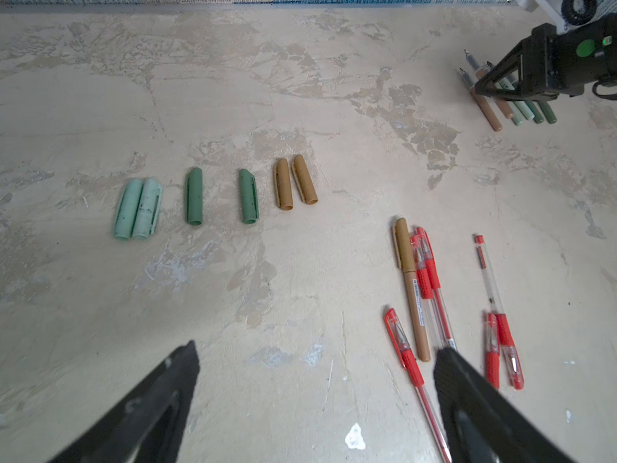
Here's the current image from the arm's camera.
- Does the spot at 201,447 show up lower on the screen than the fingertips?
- Yes
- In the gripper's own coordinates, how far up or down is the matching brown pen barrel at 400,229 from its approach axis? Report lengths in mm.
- 83mm down
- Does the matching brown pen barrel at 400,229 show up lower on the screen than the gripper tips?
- No
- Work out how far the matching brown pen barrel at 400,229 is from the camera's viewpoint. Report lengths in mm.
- 324mm
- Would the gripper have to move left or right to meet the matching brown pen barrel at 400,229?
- Right
